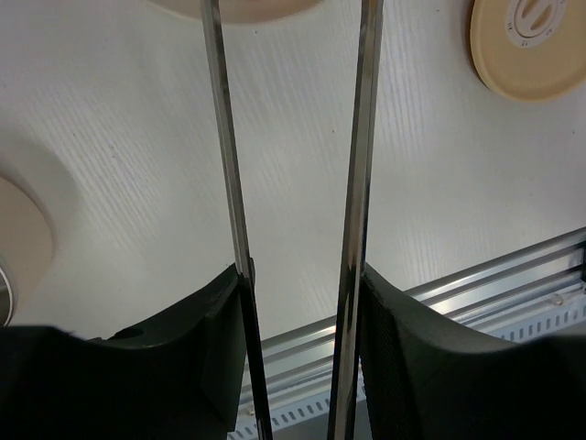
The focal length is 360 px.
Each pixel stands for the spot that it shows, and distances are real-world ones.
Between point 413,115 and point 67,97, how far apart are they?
0.765ft

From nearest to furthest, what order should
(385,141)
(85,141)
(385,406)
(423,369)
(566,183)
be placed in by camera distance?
(423,369) → (385,406) → (85,141) → (385,141) → (566,183)

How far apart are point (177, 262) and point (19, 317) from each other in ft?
0.463

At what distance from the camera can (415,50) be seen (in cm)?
24.0

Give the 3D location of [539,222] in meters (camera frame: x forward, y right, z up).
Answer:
(0.330, 0.226, -0.002)

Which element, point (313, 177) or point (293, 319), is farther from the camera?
point (293, 319)

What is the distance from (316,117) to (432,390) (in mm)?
221

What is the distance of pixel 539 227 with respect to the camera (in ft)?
1.093

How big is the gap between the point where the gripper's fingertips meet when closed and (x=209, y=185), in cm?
14.0

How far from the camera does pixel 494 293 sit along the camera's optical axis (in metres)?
0.367

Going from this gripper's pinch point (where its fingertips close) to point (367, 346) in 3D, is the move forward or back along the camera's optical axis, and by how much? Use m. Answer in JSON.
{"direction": "back", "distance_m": 0.038}

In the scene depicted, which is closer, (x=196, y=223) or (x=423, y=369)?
(x=423, y=369)

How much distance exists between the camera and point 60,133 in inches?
9.11

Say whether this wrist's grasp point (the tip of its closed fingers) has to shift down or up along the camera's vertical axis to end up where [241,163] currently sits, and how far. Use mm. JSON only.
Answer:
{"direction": "up", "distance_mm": 61}

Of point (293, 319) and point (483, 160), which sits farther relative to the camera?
point (293, 319)

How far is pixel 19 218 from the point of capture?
22.7cm

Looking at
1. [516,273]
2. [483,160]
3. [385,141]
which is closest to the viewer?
[385,141]

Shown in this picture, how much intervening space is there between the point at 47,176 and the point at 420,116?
268 millimetres

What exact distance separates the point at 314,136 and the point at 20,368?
24.0 centimetres

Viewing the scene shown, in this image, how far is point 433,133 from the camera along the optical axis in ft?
0.890

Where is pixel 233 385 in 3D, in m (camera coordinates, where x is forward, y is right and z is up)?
(0.112, -0.020, -0.052)

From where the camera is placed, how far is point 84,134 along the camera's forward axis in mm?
234

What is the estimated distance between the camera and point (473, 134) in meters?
0.277

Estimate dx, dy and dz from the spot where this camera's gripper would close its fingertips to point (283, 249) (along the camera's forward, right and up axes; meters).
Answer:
(0.153, -0.013, -0.005)

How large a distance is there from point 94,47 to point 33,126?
67 mm

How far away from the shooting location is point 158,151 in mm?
247

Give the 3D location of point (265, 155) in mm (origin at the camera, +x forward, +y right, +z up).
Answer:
(260, -24, 47)
